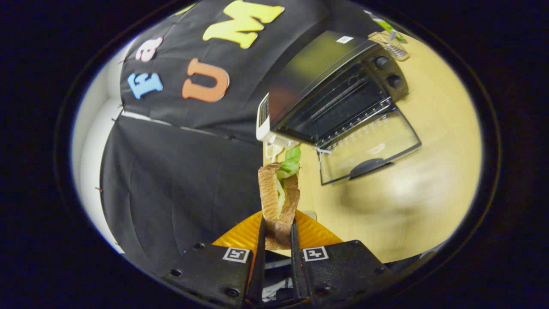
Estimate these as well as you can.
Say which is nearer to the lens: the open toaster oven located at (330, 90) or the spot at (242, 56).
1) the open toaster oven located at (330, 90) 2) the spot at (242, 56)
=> 1) the open toaster oven located at (330, 90)
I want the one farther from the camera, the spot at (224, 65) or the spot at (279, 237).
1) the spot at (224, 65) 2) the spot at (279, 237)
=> 1) the spot at (224, 65)
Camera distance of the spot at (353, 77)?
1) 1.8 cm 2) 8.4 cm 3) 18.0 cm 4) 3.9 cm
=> 3) 18.0 cm
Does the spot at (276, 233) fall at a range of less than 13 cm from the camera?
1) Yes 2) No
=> 1) Yes
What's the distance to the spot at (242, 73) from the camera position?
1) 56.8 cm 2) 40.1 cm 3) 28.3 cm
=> 1) 56.8 cm
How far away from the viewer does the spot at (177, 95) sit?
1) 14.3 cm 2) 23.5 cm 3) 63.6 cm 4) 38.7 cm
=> 3) 63.6 cm
